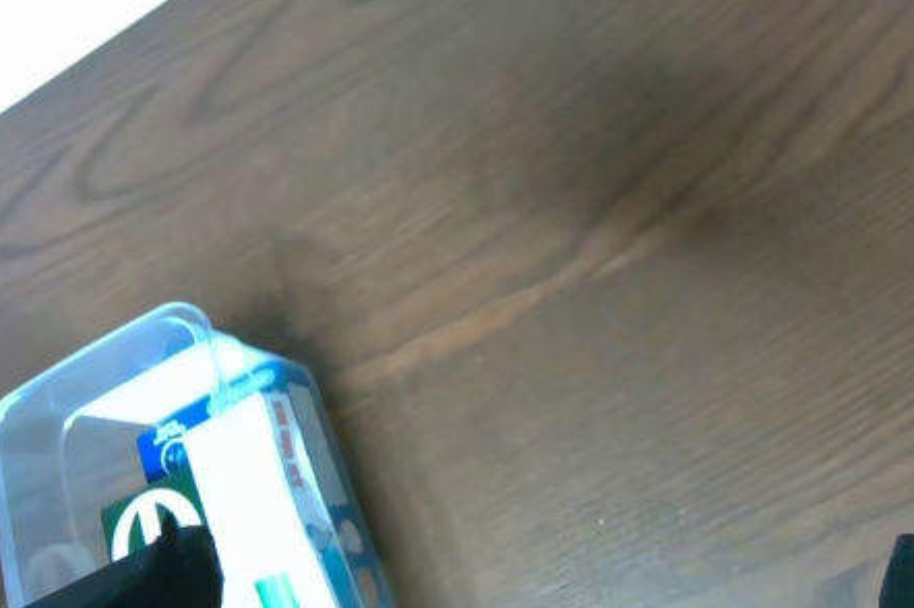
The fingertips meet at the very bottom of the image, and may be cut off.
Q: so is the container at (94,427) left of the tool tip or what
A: Yes
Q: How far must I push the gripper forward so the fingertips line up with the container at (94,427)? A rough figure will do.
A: 9 inches
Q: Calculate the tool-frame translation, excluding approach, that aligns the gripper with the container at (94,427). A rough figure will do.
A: 10 inches to the left; 5 inches down
